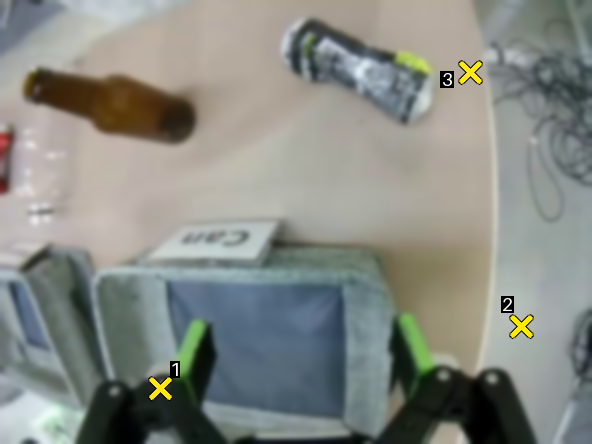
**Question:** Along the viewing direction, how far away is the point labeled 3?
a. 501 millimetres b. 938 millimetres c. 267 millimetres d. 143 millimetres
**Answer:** c

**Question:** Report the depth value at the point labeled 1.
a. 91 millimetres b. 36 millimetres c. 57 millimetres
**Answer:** a

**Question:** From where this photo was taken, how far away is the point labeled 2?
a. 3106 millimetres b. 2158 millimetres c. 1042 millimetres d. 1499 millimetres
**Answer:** c

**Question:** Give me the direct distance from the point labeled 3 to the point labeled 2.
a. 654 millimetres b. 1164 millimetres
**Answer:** b

